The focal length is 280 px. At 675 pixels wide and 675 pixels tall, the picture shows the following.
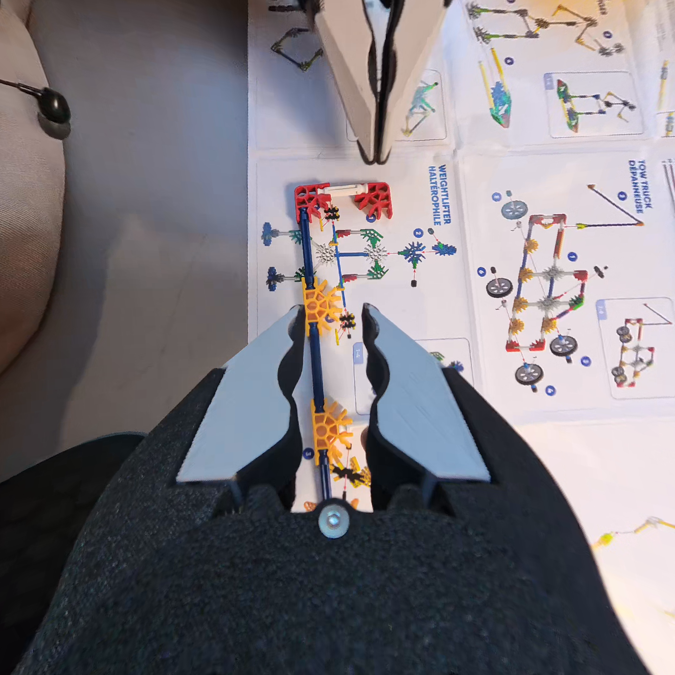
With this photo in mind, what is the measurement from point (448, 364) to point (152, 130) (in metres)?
0.251

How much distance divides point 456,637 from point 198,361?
0.556ft

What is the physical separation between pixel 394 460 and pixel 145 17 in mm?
331

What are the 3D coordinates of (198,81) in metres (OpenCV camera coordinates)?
(-0.097, -0.180, 0.199)

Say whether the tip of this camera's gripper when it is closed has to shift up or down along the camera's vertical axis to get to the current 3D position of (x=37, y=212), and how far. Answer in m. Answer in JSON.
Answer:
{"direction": "up", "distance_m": 0.059}

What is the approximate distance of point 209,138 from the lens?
0.193 meters

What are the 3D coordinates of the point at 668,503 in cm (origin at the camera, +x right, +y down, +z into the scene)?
(19.5, 9.8, 16.7)

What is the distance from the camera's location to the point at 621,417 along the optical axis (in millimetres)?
175

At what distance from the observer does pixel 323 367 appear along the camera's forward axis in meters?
0.175

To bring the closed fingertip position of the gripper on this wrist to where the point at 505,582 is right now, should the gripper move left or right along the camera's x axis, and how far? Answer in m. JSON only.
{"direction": "right", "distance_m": 0.026}

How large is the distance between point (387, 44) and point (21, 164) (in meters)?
0.209

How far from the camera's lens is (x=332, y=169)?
19.3cm

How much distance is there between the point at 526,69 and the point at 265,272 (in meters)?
0.242

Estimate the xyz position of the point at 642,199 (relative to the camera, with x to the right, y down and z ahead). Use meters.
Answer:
(0.211, -0.096, 0.196)

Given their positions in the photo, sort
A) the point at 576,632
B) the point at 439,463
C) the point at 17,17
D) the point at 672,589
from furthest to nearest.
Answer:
the point at 17,17 > the point at 672,589 > the point at 439,463 > the point at 576,632

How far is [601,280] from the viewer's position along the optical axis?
0.188 meters

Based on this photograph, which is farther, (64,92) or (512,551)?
(64,92)

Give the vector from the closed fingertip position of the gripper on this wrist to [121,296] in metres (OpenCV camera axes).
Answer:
(-0.135, -0.011, 0.024)

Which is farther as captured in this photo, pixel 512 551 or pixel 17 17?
pixel 17 17

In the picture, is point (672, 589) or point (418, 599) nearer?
point (418, 599)

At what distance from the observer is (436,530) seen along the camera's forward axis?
5.0 cm

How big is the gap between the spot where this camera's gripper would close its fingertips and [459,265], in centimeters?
9.3

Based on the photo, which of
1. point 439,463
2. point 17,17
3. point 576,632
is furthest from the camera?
point 17,17

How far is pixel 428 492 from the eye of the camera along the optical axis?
0.210 ft

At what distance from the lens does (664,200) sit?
197mm

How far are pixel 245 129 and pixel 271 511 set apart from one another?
0.231 meters

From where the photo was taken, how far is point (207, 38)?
20.3 centimetres
